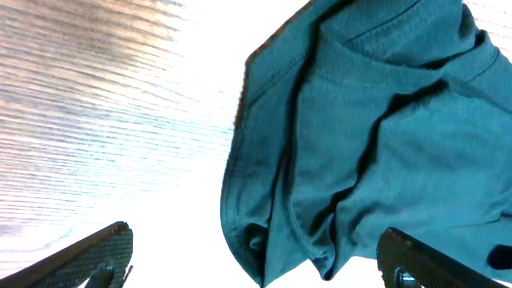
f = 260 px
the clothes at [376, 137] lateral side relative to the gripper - Right.
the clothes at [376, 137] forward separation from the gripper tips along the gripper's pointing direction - 3.6 in.
